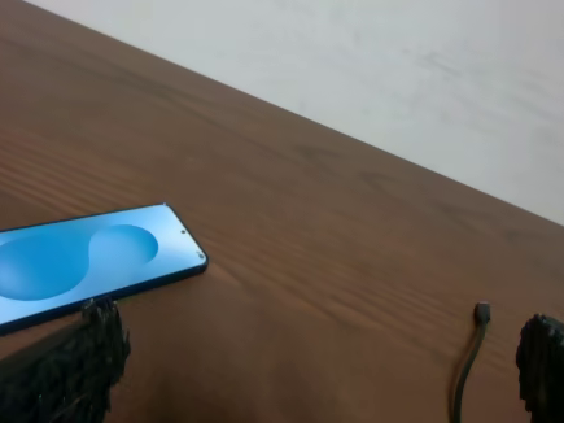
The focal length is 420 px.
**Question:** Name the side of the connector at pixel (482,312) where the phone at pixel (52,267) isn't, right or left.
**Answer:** right

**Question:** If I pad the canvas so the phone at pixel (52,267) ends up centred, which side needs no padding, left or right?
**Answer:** right

